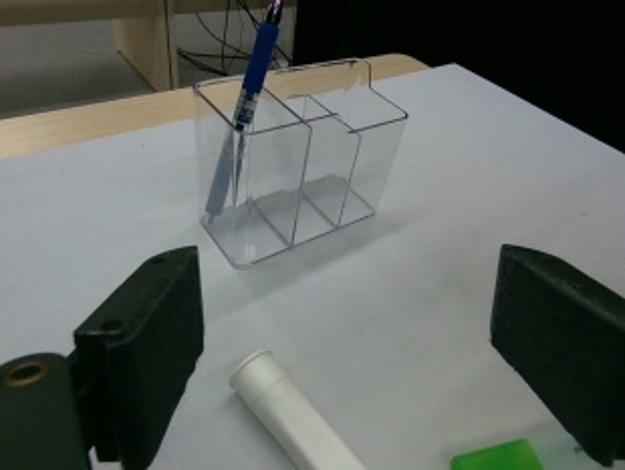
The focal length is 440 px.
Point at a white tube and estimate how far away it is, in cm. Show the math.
Pixel: (325, 458)
Edges: (282, 444), (319, 413)
Size in the image = sqrt((319 - 282)^2 + (444 - 413)^2) = 48 px
True size: about 2.1 cm
Distance from the camera = focal length * true size / size in the image = 440 * 2.1 / 48 = 19.2 cm
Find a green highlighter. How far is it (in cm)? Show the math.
Pixel: (505, 462)
Edges: (452, 461), (539, 461)
Size in the image = 539 - 452 = 87 px
True size: about 4.2 cm
Distance from the camera = focal length * true size / size in the image = 440 * 4.2 / 87 = 21.2 cm
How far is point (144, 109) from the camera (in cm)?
45.0
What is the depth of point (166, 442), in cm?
20.3
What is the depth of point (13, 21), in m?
1.29
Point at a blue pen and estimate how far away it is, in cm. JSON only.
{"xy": [226, 174], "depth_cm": 24.7}
